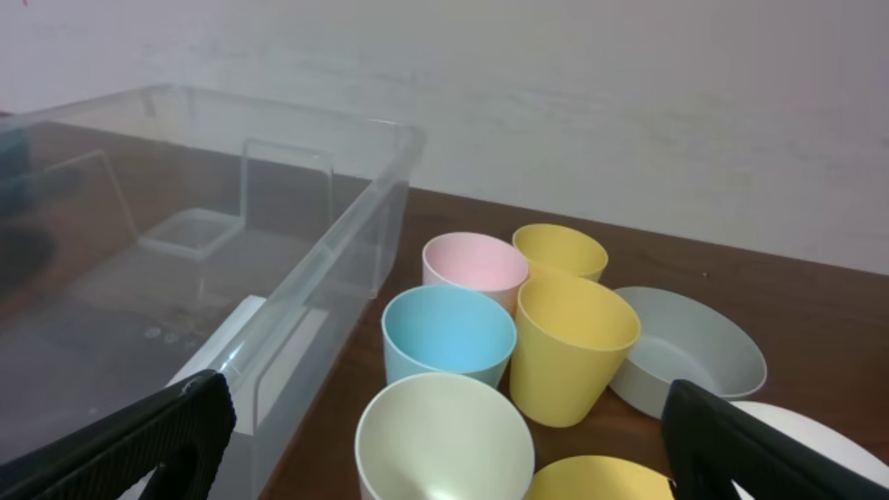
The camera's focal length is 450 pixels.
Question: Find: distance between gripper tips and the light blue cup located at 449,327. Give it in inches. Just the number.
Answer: 7.9

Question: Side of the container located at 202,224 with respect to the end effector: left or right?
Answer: left

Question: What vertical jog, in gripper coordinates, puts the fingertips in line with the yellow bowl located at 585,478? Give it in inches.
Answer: 5.2 down

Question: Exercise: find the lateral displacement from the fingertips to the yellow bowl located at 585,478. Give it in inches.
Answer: 2.9 to the right

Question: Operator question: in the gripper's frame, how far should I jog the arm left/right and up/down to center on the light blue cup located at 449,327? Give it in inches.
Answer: 0.2 to the right; 3.9 down

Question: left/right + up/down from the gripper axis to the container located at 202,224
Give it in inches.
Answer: 9.8 to the left; 3.9 down

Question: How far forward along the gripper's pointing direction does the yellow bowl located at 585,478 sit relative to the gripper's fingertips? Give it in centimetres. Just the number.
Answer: 8.9

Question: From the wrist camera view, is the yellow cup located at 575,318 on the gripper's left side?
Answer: No.

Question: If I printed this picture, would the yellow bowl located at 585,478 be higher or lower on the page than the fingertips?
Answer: Lower.

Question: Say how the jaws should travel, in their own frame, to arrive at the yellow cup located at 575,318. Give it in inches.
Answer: 3.8 to the right; 4.3 down; 7.9 forward

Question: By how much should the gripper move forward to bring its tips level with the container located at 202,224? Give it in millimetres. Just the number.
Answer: 360

